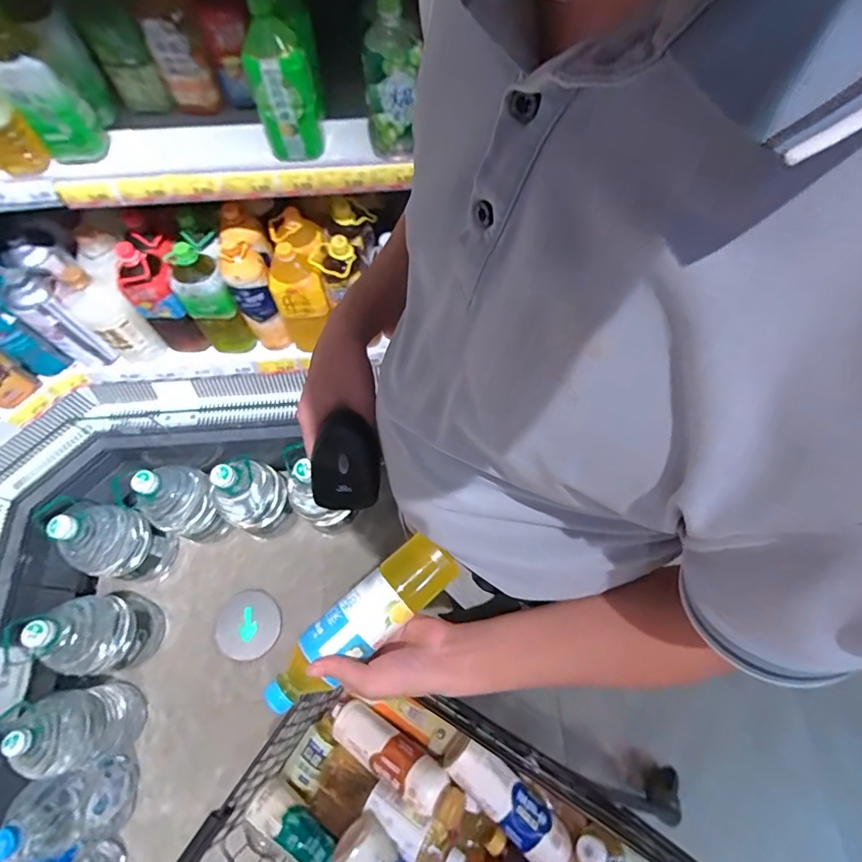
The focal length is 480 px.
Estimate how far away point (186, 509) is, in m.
1.257
